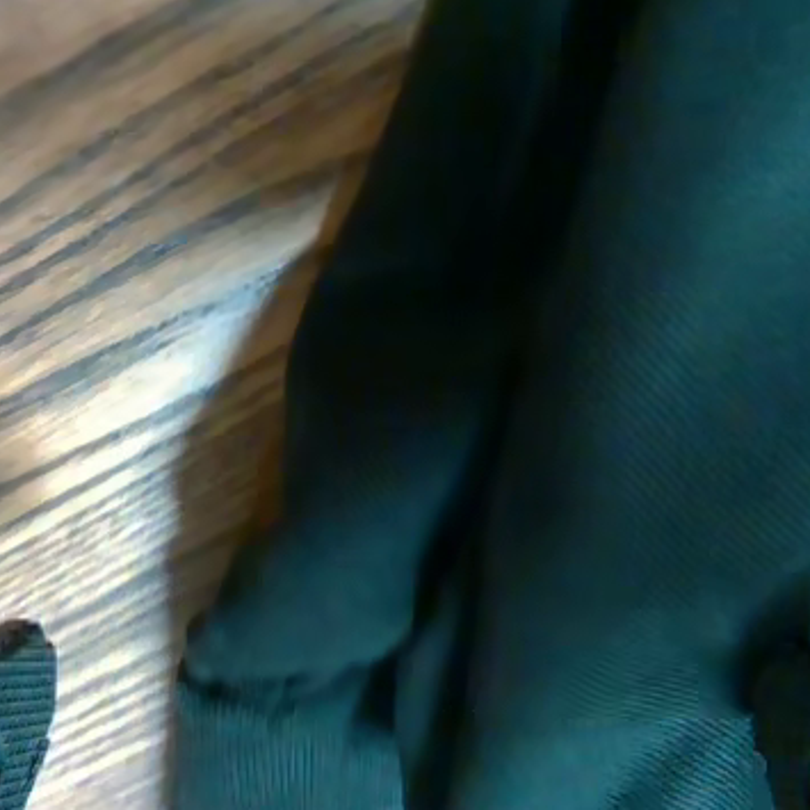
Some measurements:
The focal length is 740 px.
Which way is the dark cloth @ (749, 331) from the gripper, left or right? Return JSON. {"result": "right"}
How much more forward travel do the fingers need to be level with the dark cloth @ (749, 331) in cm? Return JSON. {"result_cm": 0.8}
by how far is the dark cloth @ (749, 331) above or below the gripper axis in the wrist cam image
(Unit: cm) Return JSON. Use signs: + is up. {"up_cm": 4.2}
